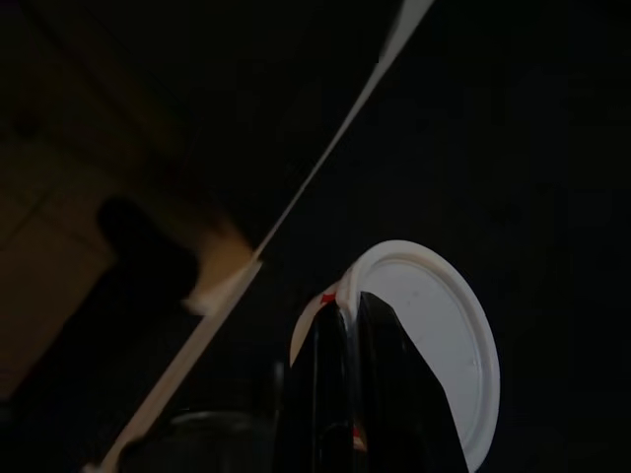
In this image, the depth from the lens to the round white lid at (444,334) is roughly 14.7 cm.
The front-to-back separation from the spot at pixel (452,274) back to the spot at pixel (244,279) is 51.7 cm.
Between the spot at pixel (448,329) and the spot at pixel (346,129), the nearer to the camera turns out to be the spot at pixel (448,329).
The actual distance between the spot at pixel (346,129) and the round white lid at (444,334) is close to 63.2 cm.
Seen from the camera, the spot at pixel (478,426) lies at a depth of 13.9 cm.
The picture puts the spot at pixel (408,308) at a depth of 14.4 cm.
